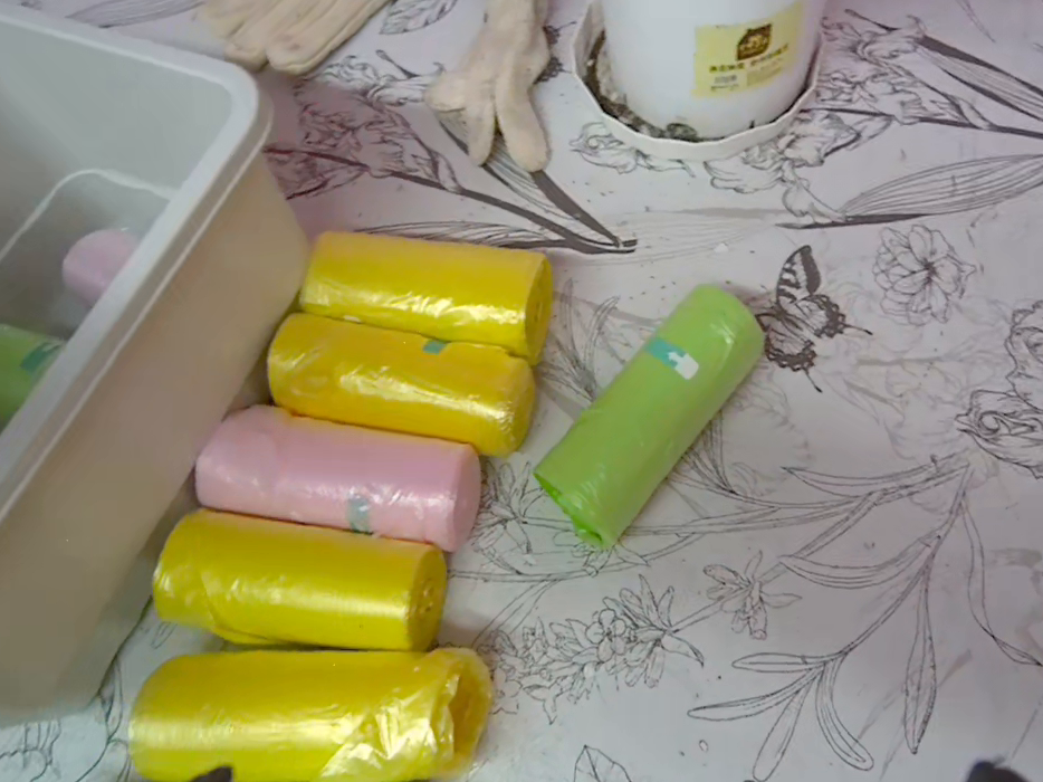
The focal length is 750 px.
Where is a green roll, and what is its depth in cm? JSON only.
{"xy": [629, 441], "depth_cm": 35.9}
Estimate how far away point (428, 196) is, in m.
0.486
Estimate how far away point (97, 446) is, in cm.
30.4
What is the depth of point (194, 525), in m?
0.357
